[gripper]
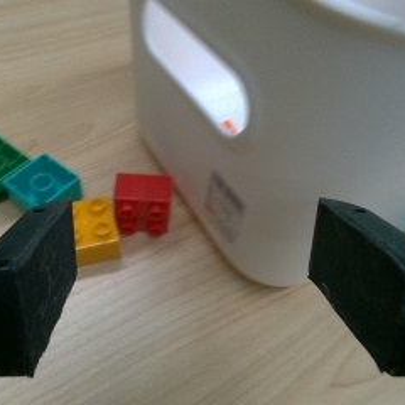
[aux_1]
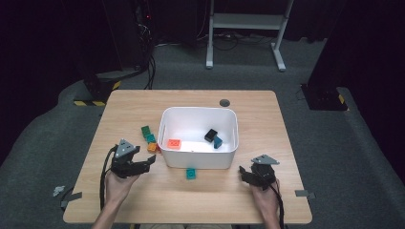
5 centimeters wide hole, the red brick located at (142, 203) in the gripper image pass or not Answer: yes
